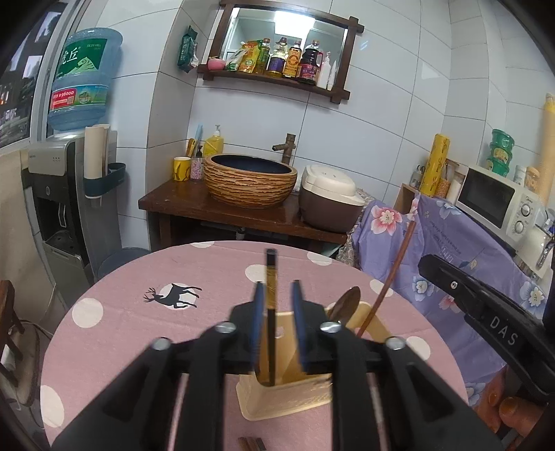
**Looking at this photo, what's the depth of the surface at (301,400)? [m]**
Its depth is about 0.17 m.

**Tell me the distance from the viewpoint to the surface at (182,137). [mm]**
Somewhere near 929 mm.

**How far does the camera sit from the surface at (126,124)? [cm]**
Depth: 57 cm.

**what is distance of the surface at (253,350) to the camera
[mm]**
Looks like 68 mm.

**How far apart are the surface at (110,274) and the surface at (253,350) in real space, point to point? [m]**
Around 0.43 m.

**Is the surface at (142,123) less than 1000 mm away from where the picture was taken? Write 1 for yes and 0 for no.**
1

